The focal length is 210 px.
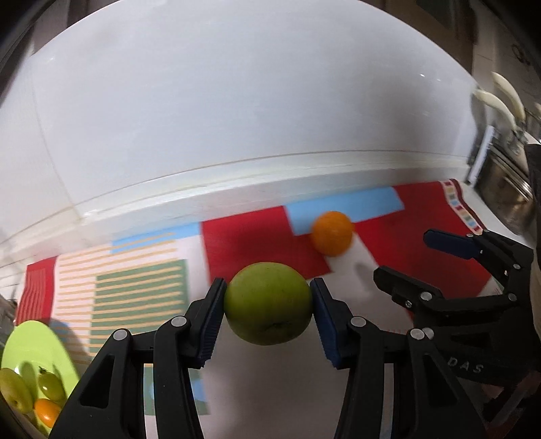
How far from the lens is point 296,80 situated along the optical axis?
149mm

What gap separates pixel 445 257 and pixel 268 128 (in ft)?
0.798

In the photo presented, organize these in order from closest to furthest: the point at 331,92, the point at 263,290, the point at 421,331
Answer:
the point at 421,331
the point at 263,290
the point at 331,92

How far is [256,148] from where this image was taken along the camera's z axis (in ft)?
0.617

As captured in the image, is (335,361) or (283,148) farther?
(283,148)

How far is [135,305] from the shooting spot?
144mm

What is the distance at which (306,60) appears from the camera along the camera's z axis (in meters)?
0.136

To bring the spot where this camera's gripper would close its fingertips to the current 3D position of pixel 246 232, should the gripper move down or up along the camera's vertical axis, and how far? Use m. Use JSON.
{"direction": "up", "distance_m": 0.032}

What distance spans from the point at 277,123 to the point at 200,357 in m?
0.187

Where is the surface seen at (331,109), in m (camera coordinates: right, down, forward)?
(0.063, -0.120, 0.176)

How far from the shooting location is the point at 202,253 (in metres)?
0.181

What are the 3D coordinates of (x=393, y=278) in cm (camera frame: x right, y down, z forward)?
(8.2, 3.2, 11.6)

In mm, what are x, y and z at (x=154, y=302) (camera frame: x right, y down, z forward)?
(-95, 61, 149)

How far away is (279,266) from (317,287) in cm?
2.3

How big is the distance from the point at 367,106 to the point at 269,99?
0.112 m

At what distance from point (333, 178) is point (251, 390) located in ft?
0.702

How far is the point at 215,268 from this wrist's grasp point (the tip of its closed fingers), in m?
0.062

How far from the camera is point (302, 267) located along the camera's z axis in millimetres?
177

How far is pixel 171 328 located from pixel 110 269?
15.4cm

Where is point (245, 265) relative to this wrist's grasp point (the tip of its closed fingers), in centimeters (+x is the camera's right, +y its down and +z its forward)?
(-1.9, -0.4, 4.5)

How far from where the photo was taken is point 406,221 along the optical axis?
21.1 cm

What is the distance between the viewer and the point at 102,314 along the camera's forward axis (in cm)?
13.2

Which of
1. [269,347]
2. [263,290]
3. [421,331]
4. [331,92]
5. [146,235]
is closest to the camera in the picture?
[421,331]

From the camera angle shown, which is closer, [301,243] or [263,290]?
[263,290]

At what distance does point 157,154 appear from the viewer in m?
0.161

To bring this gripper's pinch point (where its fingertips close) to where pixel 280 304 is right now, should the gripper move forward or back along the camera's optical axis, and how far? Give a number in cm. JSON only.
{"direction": "back", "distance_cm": 3.9}

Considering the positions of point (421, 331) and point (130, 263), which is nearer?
point (421, 331)
